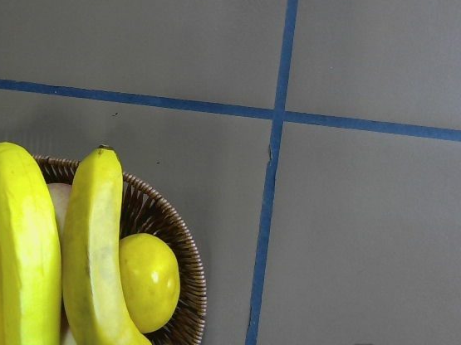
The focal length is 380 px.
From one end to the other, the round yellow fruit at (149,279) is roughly 0.08 m.
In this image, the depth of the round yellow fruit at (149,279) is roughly 0.29 m.
